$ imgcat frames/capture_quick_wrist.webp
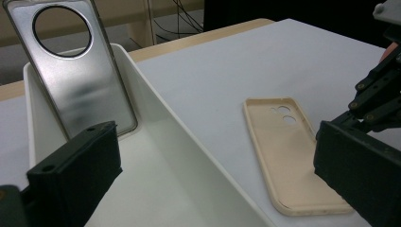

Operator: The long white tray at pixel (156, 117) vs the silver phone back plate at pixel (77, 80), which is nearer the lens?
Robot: the long white tray
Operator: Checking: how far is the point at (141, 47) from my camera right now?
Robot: 1922 mm
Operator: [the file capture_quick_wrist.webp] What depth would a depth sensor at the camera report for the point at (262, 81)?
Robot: 368 mm
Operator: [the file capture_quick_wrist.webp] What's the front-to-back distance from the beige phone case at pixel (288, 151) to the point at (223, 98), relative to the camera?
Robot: 79 mm
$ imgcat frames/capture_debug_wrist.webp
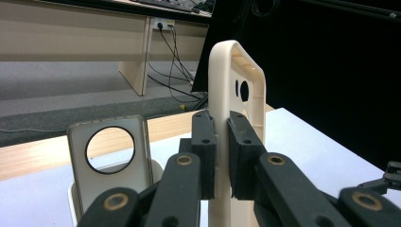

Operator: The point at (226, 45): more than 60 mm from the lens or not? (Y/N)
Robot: Y
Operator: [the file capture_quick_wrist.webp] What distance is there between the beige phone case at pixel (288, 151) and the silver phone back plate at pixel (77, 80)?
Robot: 261 mm
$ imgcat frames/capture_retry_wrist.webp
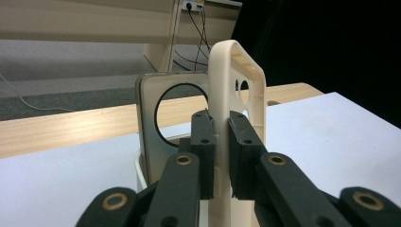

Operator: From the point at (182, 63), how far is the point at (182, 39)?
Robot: 458 mm
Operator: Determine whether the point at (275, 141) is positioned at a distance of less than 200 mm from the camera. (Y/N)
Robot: N
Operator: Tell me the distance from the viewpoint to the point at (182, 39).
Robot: 1607 mm
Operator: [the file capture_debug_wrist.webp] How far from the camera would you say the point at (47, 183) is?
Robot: 297 mm
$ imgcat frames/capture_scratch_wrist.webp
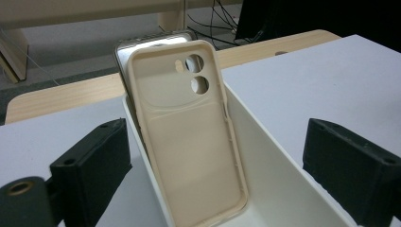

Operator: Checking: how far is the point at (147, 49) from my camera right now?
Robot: 171 mm
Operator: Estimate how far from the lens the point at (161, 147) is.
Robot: 181 mm
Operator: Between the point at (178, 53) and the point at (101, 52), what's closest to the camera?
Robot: the point at (178, 53)
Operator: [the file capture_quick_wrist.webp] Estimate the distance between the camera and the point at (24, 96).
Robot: 325 mm
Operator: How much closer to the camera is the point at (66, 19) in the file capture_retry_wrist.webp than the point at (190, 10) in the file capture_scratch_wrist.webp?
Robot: 921 mm
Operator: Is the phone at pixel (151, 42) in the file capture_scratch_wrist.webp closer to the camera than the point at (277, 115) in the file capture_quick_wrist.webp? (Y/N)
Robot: Y
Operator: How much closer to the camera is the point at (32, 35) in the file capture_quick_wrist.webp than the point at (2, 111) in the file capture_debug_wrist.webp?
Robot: 1108 mm
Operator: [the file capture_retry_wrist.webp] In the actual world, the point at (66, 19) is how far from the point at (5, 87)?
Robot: 612 mm
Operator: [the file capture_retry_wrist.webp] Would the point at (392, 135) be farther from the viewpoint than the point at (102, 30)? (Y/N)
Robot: N
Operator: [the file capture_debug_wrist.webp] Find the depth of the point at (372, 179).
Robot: 477 mm
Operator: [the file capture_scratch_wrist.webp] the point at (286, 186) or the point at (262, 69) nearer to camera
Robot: the point at (286, 186)
